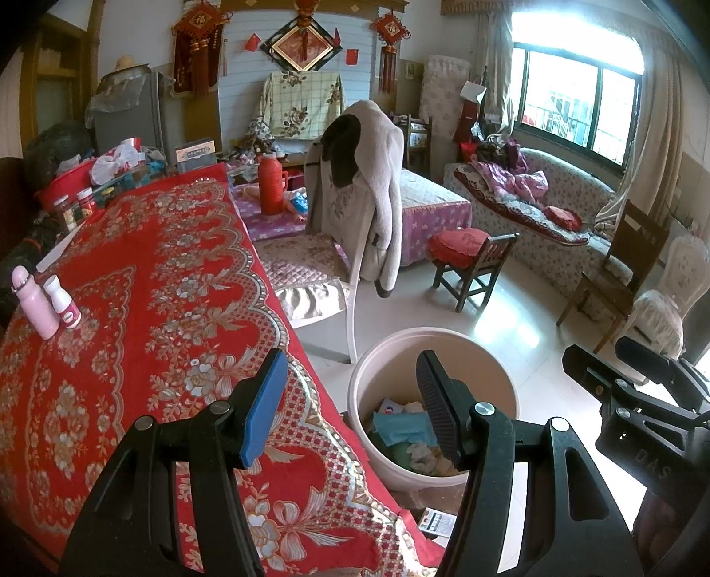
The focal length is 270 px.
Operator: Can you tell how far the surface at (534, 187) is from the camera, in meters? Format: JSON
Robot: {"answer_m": 1.928}
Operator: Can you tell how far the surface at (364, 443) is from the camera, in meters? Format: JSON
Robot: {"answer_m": 0.294}
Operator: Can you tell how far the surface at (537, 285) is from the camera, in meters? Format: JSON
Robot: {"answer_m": 1.719}
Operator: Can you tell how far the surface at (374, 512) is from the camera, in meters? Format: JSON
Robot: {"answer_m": 0.195}
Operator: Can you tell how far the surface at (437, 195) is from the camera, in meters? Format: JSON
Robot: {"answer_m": 1.727}
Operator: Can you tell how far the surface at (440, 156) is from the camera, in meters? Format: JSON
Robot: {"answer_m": 2.909}
